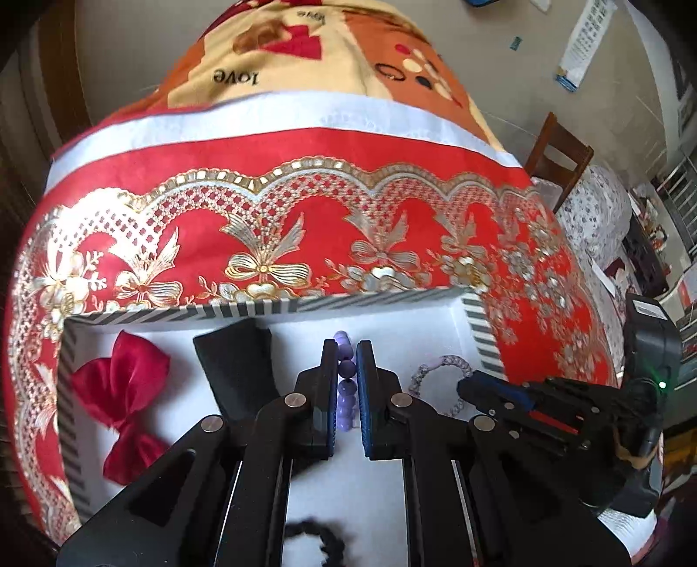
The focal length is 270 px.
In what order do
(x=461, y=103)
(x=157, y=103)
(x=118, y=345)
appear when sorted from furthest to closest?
(x=461, y=103) > (x=157, y=103) > (x=118, y=345)

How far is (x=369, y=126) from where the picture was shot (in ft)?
0.836

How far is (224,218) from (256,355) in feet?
0.384

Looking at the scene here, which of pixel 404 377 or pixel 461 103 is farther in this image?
pixel 461 103

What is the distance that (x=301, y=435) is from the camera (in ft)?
0.224

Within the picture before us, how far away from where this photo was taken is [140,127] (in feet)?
0.573

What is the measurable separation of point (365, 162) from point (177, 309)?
8.44 inches

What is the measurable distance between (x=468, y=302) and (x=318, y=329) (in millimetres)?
130

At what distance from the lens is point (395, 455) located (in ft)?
0.222

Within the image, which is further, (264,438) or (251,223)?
(251,223)

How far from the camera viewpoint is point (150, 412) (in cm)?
13.5

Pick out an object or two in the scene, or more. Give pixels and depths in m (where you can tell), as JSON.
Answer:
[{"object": "purple bead bracelet", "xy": [346, 370]}, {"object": "red bow", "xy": [122, 392]}, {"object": "wooden chair", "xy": [568, 144]}, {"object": "black pouch", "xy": [240, 366], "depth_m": 0.146}]

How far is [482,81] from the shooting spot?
0.512 m

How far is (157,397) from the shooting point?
0.465 feet

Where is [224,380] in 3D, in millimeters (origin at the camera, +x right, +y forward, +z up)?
(-71, 140, -56)

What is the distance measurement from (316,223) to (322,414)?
182 millimetres

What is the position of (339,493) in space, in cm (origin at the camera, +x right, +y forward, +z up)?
(-0.4, 14.5, -14.2)

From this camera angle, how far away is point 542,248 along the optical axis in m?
0.342
